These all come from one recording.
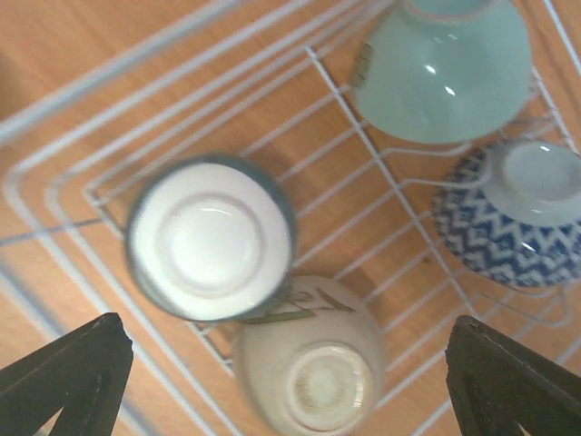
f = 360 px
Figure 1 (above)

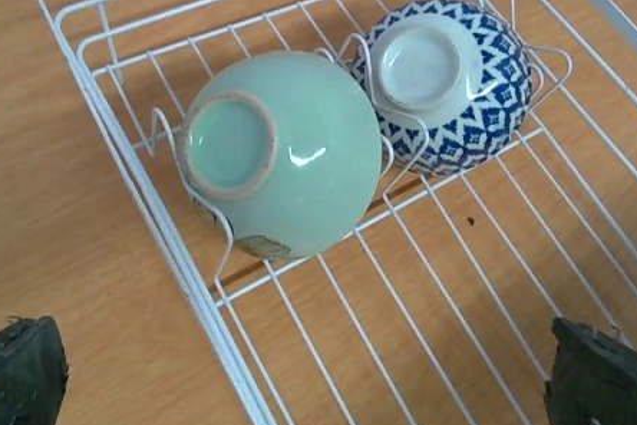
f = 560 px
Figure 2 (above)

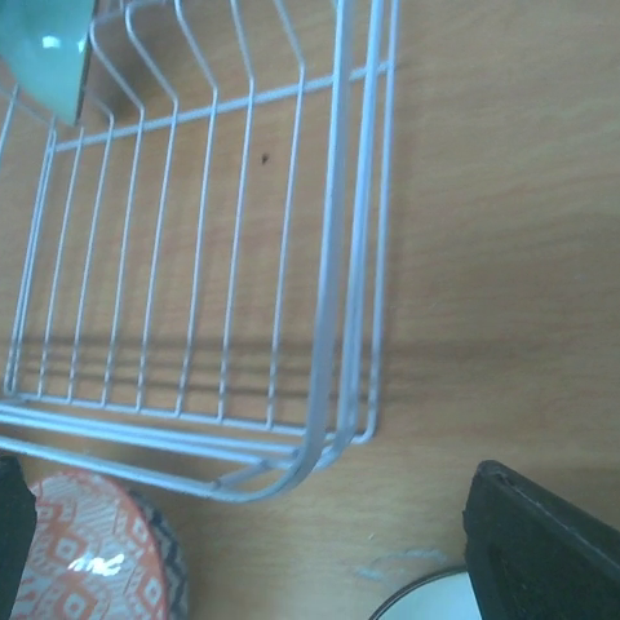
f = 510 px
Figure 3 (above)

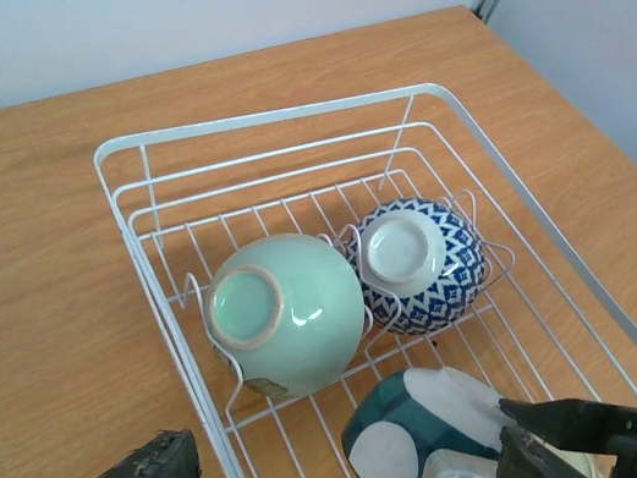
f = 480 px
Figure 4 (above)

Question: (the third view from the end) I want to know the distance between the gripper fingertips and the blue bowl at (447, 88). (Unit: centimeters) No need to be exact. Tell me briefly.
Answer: 25 cm.

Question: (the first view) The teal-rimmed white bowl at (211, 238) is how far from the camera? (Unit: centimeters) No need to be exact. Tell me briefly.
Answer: Somewhere near 20 cm.

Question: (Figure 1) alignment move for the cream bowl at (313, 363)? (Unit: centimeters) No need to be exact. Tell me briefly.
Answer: Translate 1 cm to the right and 10 cm down.

